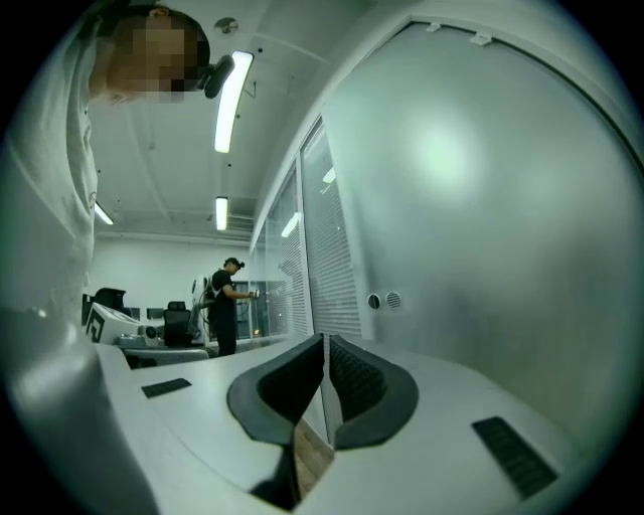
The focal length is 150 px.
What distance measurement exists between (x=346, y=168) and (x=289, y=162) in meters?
1.07

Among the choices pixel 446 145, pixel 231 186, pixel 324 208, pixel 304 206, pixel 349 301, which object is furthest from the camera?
pixel 231 186

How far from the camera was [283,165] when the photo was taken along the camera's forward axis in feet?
5.22

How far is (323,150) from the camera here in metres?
0.84

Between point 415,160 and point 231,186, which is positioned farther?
point 231,186

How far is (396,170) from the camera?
0.42 meters

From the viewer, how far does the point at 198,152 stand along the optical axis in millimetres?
1908

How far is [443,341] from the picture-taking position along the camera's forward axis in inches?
11.31

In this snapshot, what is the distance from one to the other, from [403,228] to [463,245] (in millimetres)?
172

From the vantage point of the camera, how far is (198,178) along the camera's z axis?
2443 mm

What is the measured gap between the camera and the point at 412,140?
361 millimetres

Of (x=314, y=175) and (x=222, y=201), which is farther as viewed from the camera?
(x=222, y=201)

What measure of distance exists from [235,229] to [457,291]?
472.8 centimetres

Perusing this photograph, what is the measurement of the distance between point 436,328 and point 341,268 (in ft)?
1.40

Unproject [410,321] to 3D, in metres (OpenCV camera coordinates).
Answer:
(0.247, 0.178, 0.374)

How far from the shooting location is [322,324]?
779 mm

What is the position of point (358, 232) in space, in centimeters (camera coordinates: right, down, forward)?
(14.0, -9.7, 56.8)

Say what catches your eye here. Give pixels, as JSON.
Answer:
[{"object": "door", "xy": [483, 231]}, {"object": "fittings", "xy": [373, 301]}]
